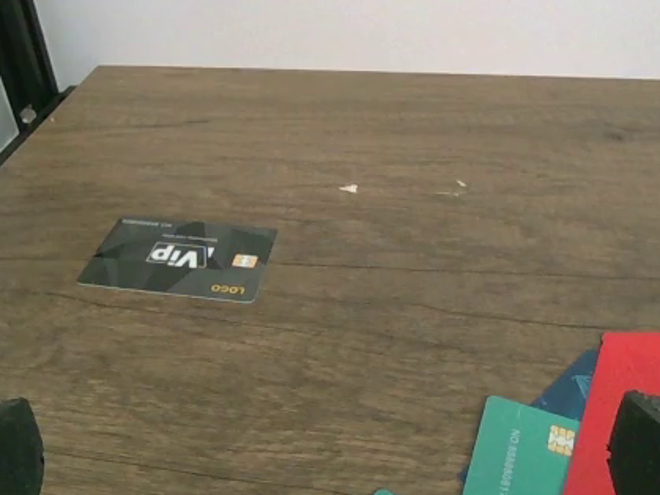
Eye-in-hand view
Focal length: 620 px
- How far off is the surface at <211, 163> from the surface at <163, 152>, in centimeters? Leave out the unit.
= 3.5
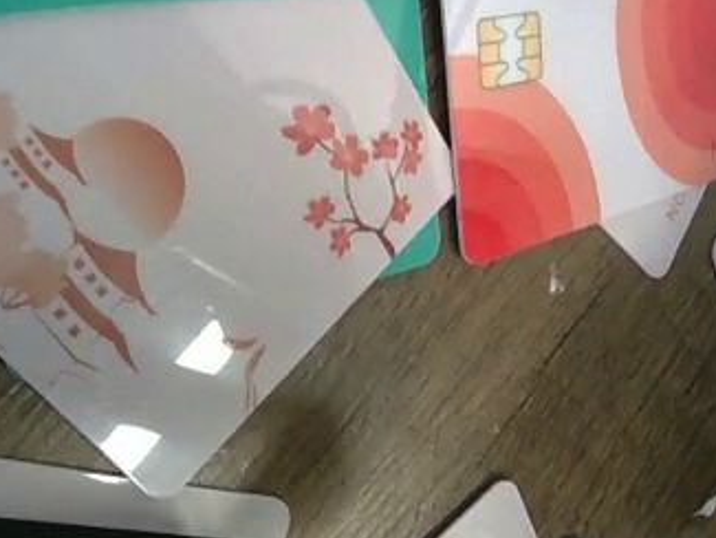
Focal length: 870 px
- How far off is the surface at <653, 472> from the surface at <408, 477>, in centimeters? Leave out the unit.
= 5.6
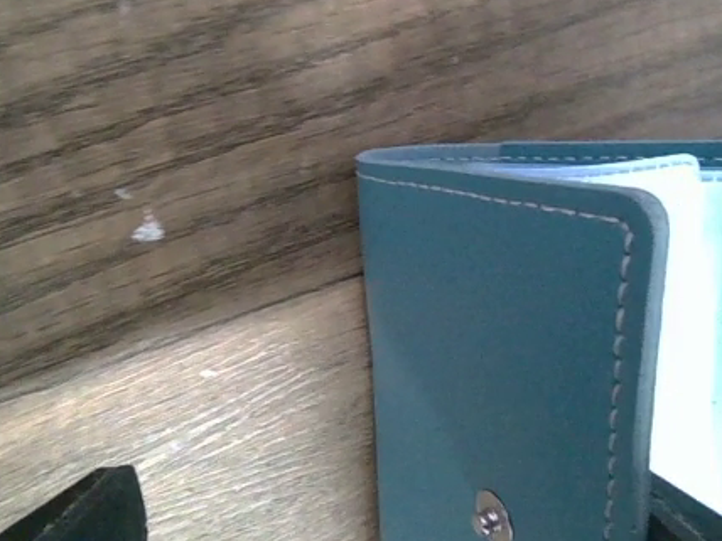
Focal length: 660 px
- How far off is the surface at <388, 476> from the surface at <107, 268>, in centimeters? Leave out the unit.
= 6.9
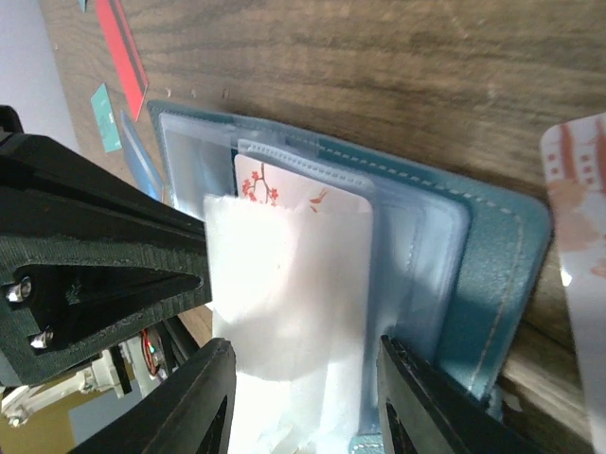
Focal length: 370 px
- How far off is the surface at <47, 24> from the surface at <314, 261>, in centimeters? Leave out the unit.
= 56.6
